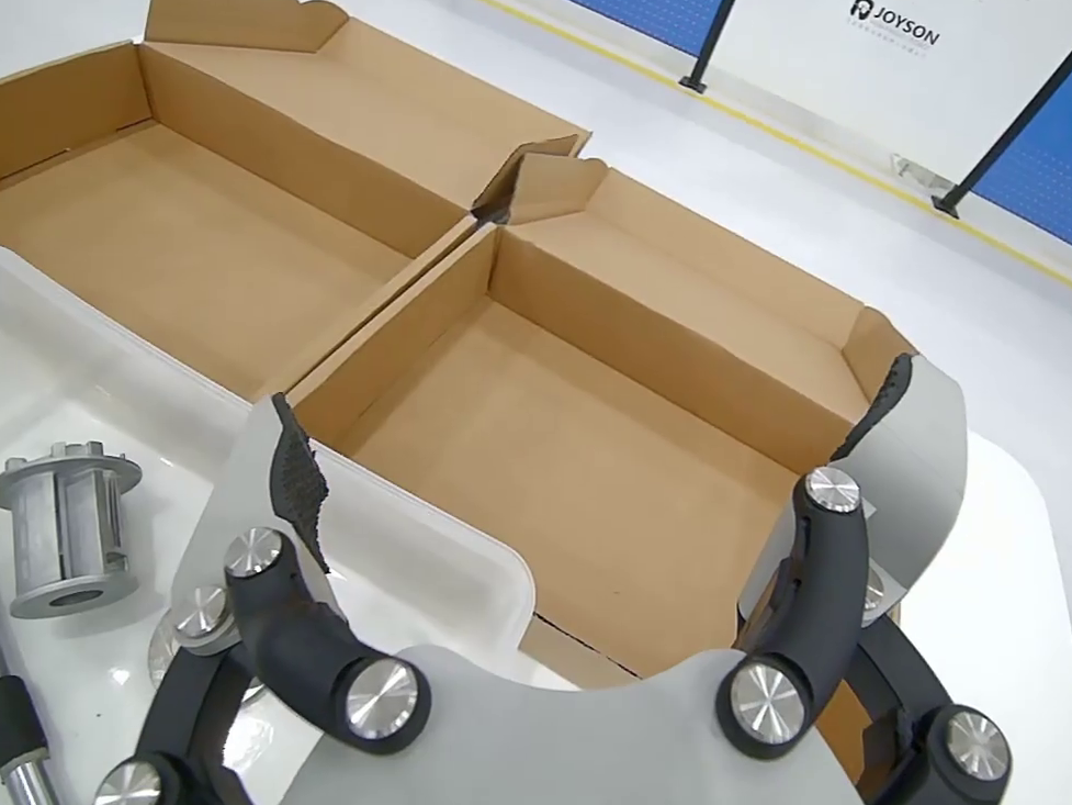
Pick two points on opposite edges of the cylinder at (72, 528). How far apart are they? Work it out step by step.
True size ≈ 7.2 cm
Opposite edges: (54, 446), (90, 608)
Apparent size = √((90 - 54)² + (608 - 446)²) = 166 px
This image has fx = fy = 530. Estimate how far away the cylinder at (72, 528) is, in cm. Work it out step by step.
Depth = focal length · true size / apparent size = 530 · 7.2 / 166 = 23.0 cm
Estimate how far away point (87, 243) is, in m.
0.338
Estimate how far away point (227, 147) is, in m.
0.420
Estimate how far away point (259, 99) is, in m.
0.391
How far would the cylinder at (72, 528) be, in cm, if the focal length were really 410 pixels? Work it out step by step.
Depth = focal length · true size / apparent size = 410 · 7.2 / 166 = 17.8 cm
